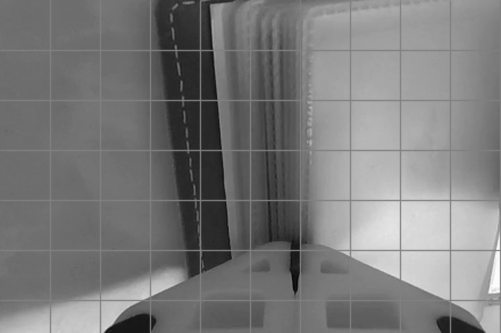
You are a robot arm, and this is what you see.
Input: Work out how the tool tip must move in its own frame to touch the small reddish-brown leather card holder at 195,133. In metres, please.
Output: To bring the fingertips to the small reddish-brown leather card holder at 195,133, the gripper must move 0.019 metres left, 0.029 metres up and 0.005 metres forward.
